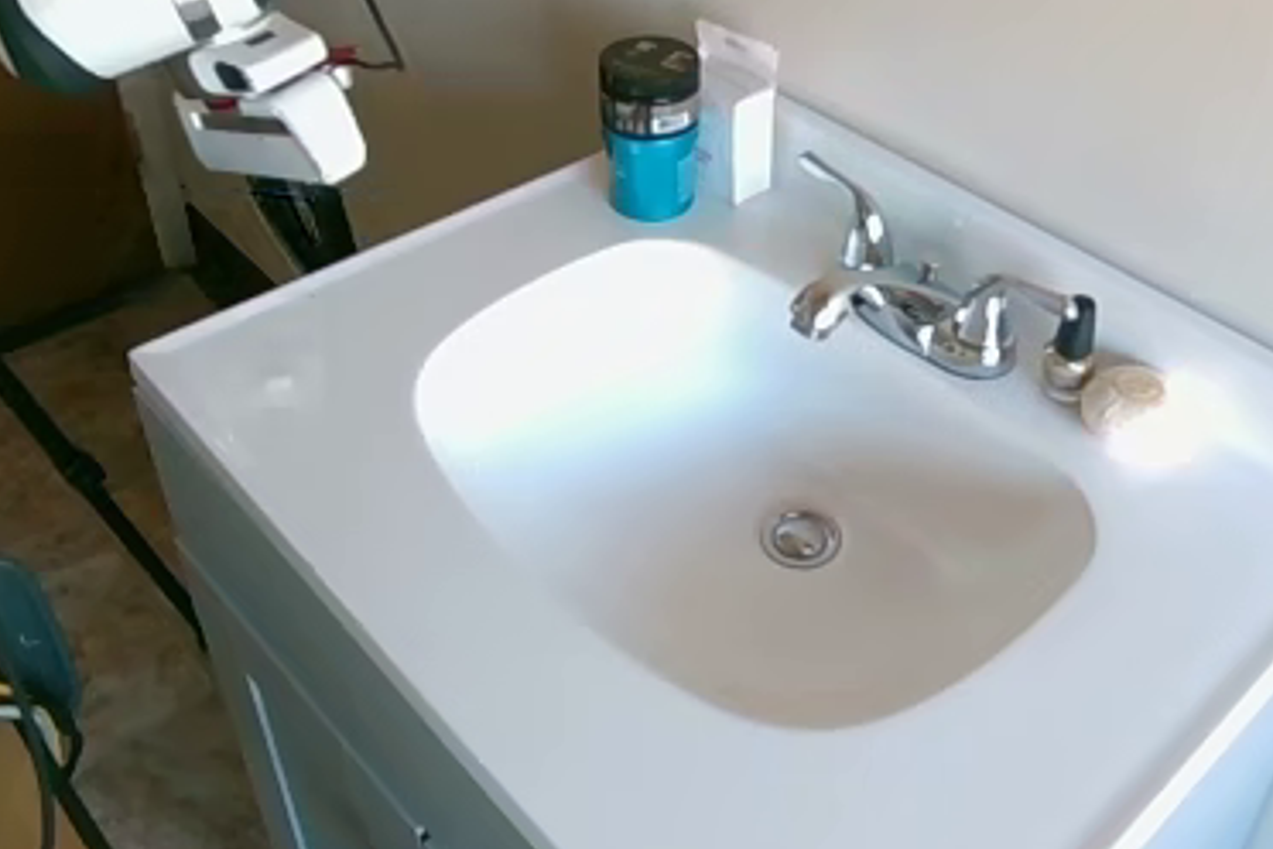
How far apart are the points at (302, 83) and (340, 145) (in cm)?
5.1
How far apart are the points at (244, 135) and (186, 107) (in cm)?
7.6
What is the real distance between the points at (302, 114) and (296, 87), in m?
0.022
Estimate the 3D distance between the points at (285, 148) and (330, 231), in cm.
8.7
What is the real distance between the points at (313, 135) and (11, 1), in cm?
21.8
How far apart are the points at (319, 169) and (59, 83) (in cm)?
17.9
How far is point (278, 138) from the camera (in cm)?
97.9
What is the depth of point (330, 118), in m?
0.959
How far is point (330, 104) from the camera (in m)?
0.960
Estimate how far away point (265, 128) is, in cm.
99.0
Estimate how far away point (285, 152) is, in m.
0.984
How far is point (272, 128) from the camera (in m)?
0.983
